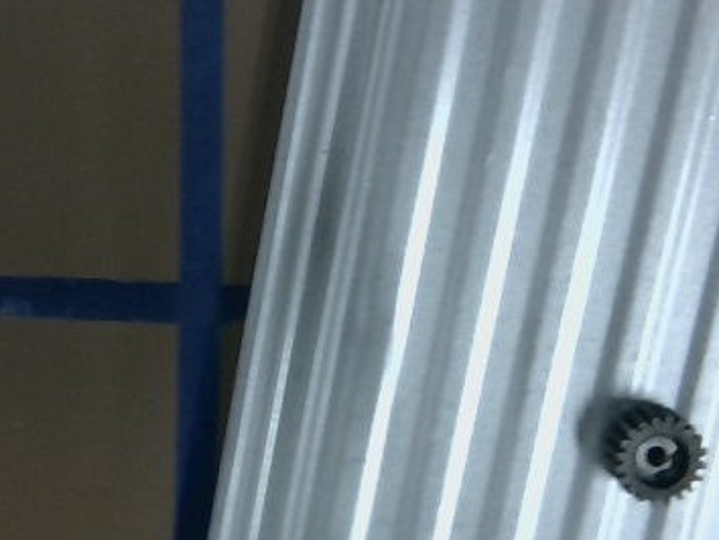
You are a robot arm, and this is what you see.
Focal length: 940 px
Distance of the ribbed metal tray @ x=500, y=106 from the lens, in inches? ~8.6 in.
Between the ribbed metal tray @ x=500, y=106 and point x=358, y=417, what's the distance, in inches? ~3.2 in.
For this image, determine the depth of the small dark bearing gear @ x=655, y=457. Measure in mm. ~218 mm.
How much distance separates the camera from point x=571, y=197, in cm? ~21.9 cm.
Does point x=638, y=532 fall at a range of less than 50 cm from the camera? Yes.
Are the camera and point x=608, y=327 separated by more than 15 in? No.
